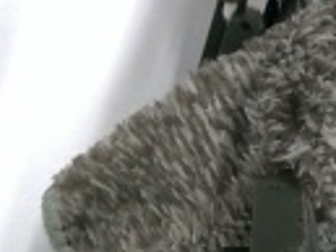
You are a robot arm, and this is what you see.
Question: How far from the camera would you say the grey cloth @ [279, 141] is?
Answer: 8.9 cm

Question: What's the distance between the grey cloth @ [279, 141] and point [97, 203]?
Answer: 3.8 cm

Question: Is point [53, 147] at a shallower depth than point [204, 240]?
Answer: no

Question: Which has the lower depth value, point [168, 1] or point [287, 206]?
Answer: point [287, 206]

